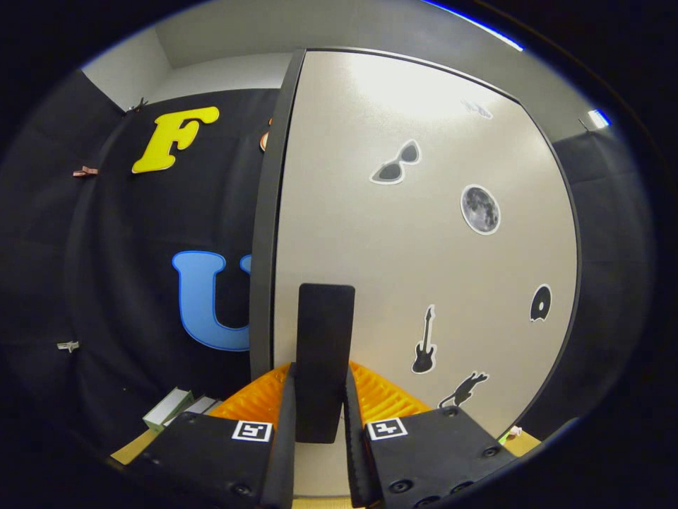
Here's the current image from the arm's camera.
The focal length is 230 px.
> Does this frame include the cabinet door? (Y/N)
Y
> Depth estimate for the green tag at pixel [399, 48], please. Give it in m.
No green tag in view
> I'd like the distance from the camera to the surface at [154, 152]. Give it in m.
0.512
